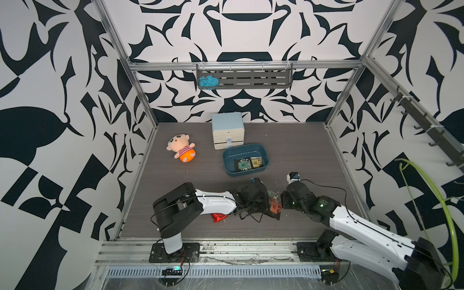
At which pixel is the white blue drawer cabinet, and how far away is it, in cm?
(228, 128), 98.6 cm
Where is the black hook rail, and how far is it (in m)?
(413, 108), 0.652 m
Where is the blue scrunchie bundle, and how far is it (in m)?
(210, 80), 0.925 m
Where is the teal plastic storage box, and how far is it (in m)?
(249, 158), 1.042 m
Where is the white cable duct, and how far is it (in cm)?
(119, 272), 71.4 cm
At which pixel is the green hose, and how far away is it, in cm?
(399, 161), 73.5 cm
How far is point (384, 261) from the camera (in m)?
0.50
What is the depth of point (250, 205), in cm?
71.2
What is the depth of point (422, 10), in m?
0.66
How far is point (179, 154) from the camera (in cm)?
100.3
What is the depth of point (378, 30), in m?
0.81
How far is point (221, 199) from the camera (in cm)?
58.5
